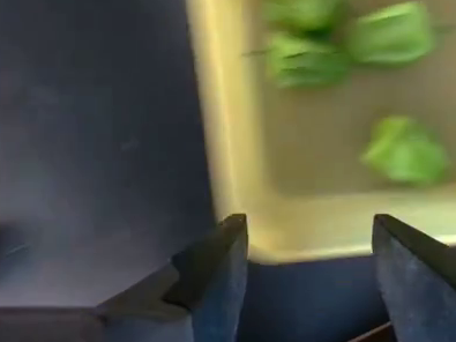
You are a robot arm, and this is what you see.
Prompt: To get the green pepper at x=405, y=155 out of the picture by the shortest sideways route, do I slide it left or right?
A: left
B: right
Response: B

Prompt: In which direction, left or right, would the green pepper at x=405, y=155 travel across the frame if it were brought toward the middle?
A: right
B: left
Response: B

